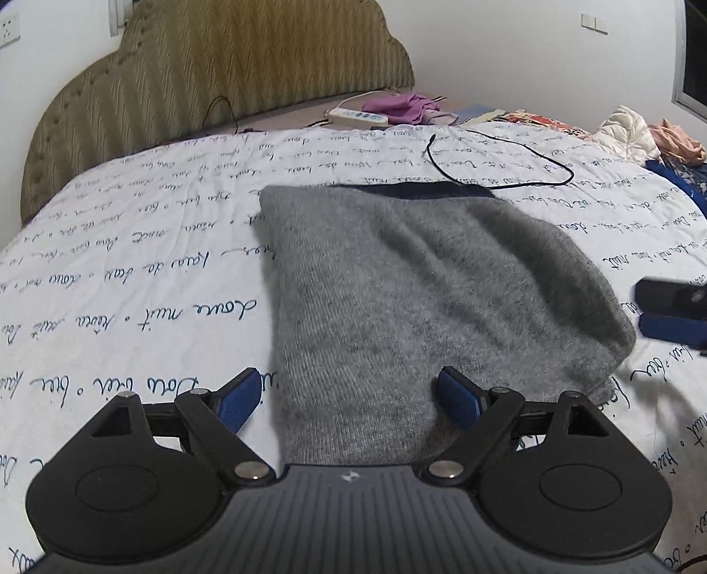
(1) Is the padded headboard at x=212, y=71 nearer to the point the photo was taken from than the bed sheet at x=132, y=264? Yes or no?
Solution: No.
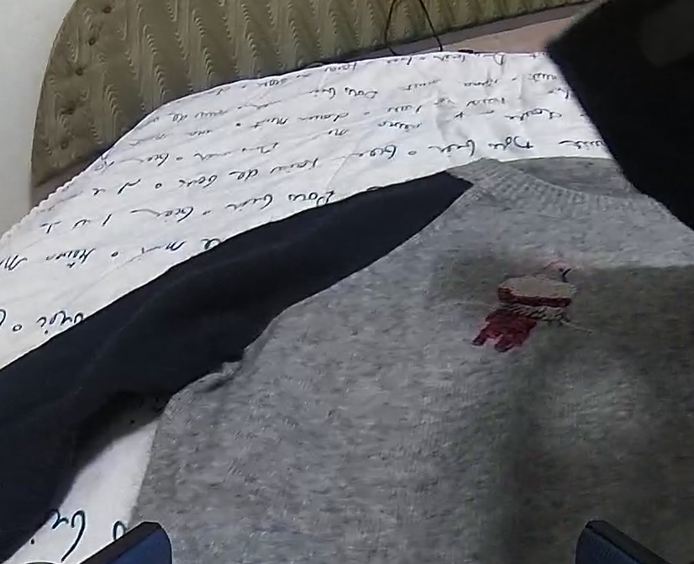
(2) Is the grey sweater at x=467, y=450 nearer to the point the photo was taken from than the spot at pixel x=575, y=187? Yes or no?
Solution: Yes.
